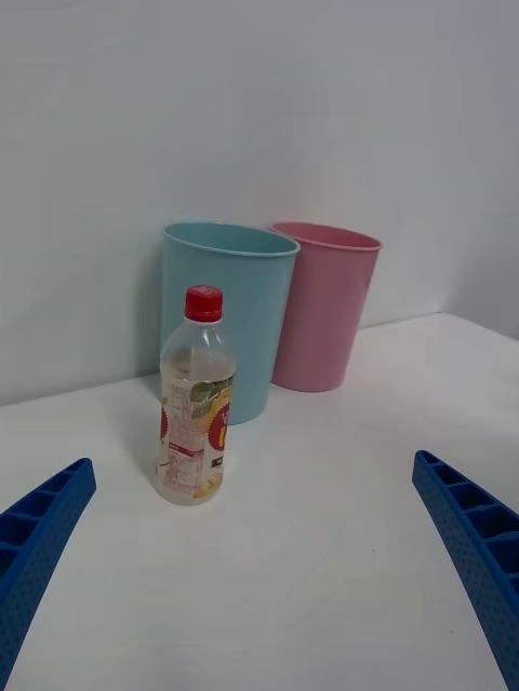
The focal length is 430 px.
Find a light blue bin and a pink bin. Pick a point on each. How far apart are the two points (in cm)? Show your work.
Light blue bin: pixel (231, 314), depth ≈ 46.9 cm
Pink bin: pixel (322, 303), depth ≈ 57.5 cm
Offset in the image plane ≈ 11.8 cm
Depth offset = 57.5 − 46.9 = 10.6 cm
Total distance = √(offset in the image plane² + depth offset²) = √(11.8² + 10.6²) = 15.9 cm
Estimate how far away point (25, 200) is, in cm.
44.2
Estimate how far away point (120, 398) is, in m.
0.560
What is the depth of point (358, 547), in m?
0.380
